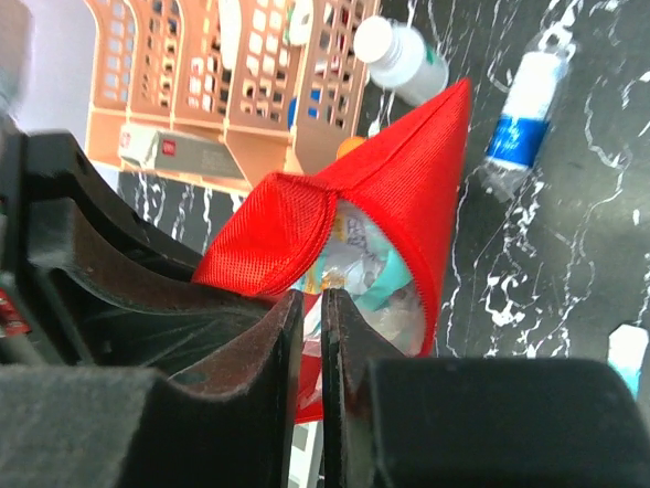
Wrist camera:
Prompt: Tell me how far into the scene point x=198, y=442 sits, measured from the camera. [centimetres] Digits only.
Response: 4.9

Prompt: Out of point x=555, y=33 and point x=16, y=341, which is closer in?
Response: point x=16, y=341

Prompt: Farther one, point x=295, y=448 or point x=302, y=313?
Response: point x=295, y=448

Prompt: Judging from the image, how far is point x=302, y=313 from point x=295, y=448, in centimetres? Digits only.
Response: 38.6

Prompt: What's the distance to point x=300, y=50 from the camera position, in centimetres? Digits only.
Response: 44.7

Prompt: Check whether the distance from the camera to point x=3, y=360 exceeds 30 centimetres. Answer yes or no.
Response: no

